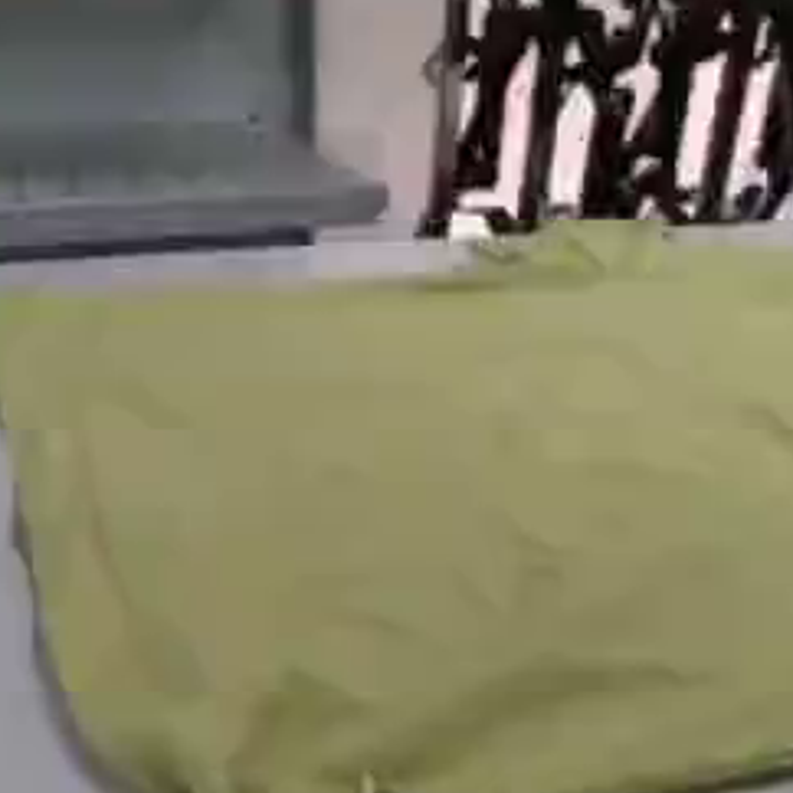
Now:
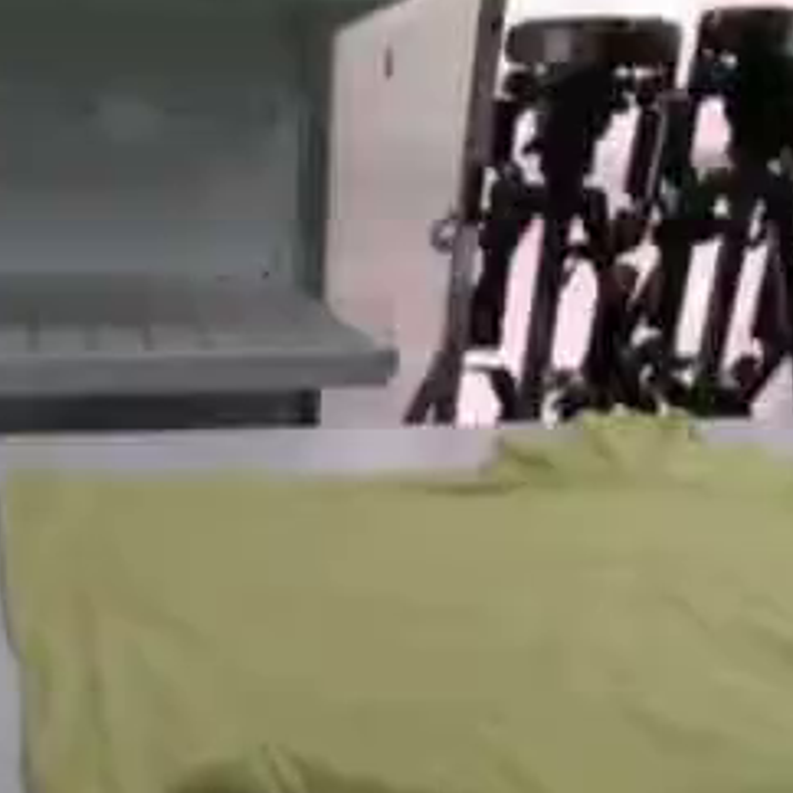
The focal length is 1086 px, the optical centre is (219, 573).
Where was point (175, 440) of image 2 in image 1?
[153, 263]
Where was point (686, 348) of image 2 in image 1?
[688, 179]
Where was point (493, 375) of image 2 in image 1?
[489, 215]
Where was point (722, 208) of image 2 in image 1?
[726, 24]
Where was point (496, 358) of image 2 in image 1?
[492, 197]
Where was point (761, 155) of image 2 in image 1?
out of view
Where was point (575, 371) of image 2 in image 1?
[572, 204]
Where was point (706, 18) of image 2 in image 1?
out of view
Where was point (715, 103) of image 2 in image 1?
out of view
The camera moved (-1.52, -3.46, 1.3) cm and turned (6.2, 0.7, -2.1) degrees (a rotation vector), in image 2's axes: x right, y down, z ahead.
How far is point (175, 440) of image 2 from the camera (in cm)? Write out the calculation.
In image 1: (153, 263)
Lens distortion: small
Without the rotation = (153, 263) rotated by (-6.2, -0.7, 2.1) degrees = (150, 384)
Shift in y = 384 - 440 = -56 px
Pixels from centre = 384 - 573 = -189 px
Depth = (focal length × move down - pixels from centre × move ahead) / shift = (1086 × (-3.46) - (-189) × 1.3) / (-56) = (-3757.56 - (-245.7)) / (-56) = -3511.86 / (-56) = 62.7 cm
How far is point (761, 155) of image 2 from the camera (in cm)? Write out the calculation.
In image 1: out of view, so can't triangulate
Depth ≈ 129.9 cm
